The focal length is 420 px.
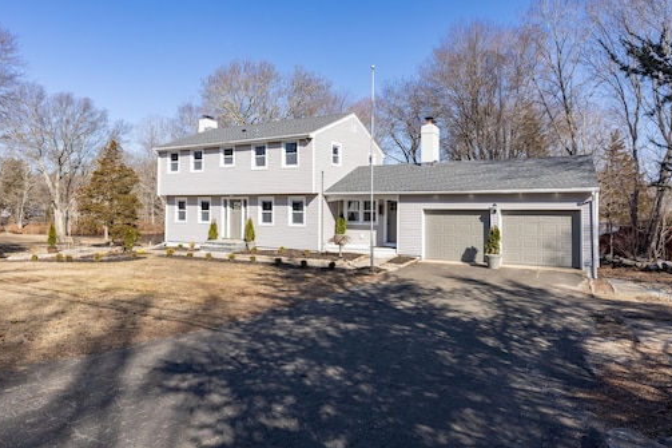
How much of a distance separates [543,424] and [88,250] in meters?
24.0

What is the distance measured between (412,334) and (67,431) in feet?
16.7

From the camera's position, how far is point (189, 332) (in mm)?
7581

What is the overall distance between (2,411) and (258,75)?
33.9 metres

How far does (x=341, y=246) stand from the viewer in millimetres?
18103

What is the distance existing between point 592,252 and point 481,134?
15.6 m

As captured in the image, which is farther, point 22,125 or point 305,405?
point 22,125

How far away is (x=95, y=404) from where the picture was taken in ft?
15.3

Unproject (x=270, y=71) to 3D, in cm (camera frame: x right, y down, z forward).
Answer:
(-556, -1301, 3524)

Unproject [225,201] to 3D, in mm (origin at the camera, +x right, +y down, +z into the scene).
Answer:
(-5803, -1233, 22181)

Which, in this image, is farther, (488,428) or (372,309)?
(372,309)

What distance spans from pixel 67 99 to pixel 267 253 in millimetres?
28453

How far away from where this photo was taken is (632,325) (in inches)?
311

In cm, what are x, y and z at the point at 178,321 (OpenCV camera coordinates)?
(-300, 184, 823)

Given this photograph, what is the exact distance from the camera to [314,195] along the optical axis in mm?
19396

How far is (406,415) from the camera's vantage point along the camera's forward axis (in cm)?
445

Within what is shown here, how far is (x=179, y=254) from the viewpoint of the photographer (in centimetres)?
2046

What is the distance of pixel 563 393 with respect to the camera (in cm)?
501

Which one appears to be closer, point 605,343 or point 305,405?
point 305,405

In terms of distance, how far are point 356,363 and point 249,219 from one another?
15872 millimetres

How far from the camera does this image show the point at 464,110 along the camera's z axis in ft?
92.1

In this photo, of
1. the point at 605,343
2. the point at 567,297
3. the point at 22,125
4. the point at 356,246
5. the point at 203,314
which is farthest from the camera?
the point at 22,125

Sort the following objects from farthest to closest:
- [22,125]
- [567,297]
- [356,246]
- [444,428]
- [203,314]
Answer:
1. [22,125]
2. [356,246]
3. [567,297]
4. [203,314]
5. [444,428]
